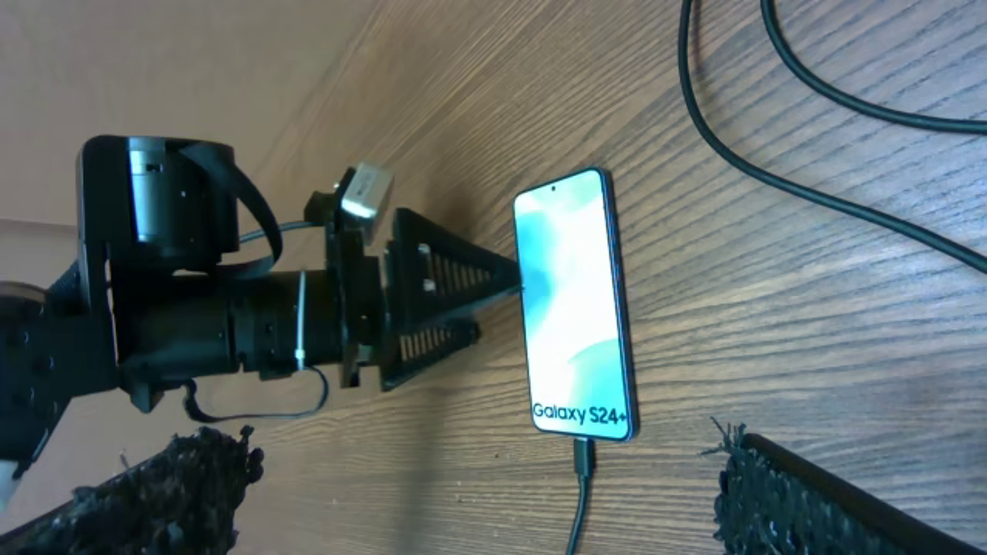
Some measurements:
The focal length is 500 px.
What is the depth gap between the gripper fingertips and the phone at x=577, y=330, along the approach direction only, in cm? 19.0 cm
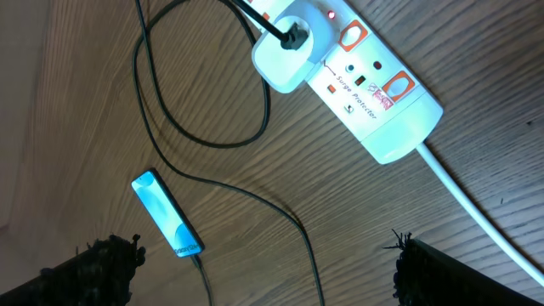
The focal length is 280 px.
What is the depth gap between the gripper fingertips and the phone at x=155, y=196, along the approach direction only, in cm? 30.5 cm
